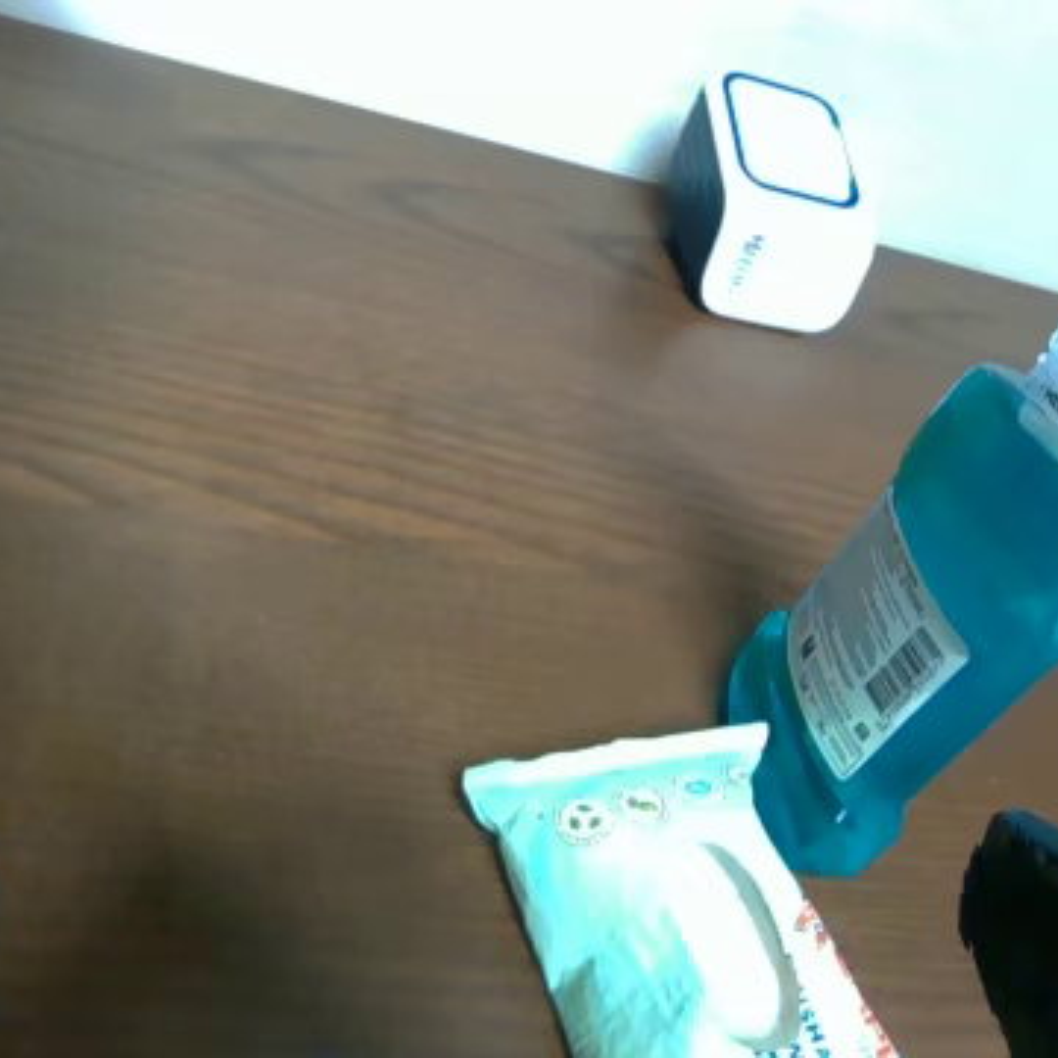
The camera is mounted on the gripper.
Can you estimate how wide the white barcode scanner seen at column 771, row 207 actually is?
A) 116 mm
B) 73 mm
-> A)
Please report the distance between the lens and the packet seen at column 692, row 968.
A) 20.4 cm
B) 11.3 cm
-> A)
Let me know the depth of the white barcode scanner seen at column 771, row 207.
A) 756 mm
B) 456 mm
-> B)
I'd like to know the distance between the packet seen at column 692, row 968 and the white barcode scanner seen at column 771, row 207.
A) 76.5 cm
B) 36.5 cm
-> B)
